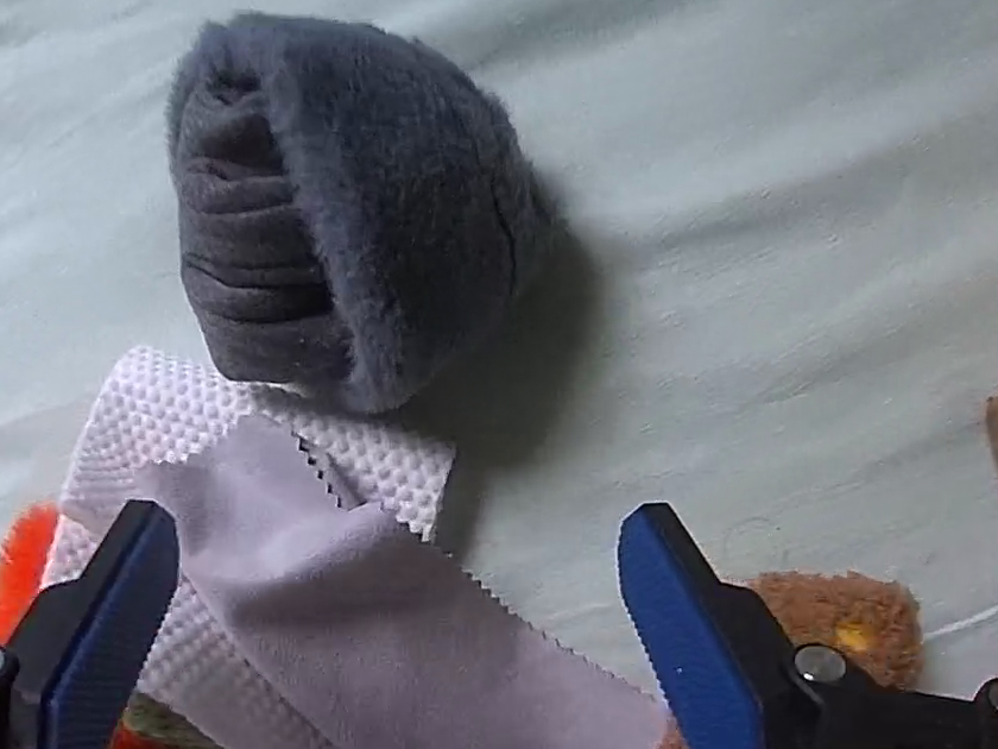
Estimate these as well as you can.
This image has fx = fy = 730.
As far as I can tell, the bed sheet near (x=876, y=5) is 165 millimeters from the camera.
A grasp on the grey sock roll near (x=361, y=208) requires a jaw opening of about 89 millimeters.
The camera sees the grey sock roll near (x=361, y=208) at a depth of 144 millimeters.
